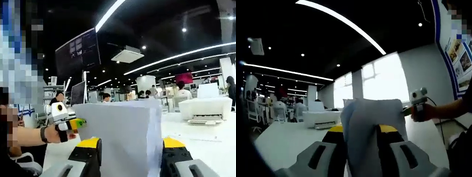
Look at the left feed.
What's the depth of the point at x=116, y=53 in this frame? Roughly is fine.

3.4 meters

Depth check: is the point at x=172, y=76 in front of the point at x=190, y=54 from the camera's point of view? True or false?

false

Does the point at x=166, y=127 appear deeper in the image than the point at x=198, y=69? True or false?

false

